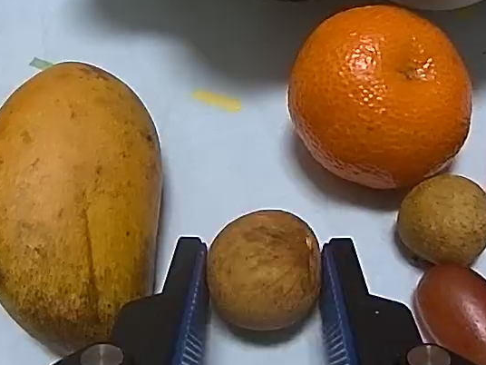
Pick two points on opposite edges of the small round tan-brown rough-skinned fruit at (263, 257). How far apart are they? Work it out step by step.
Physical size: about 2.6 cm
Endpoints: (263, 210), (263, 333)
Size in pixels = 333 - 210 = 123 px
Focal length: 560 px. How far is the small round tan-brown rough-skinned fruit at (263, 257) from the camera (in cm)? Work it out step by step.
Depth = focal length * physical size / size in pixels = 560 * 2.6 / 123 = 11.8 cm
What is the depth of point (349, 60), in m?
0.128
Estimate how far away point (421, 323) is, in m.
0.117
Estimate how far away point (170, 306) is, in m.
0.094
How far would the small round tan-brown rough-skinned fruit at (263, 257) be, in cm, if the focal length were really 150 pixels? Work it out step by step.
Depth = focal length * physical size / size in pixels = 150 * 2.6 / 123 = 3.2 cm
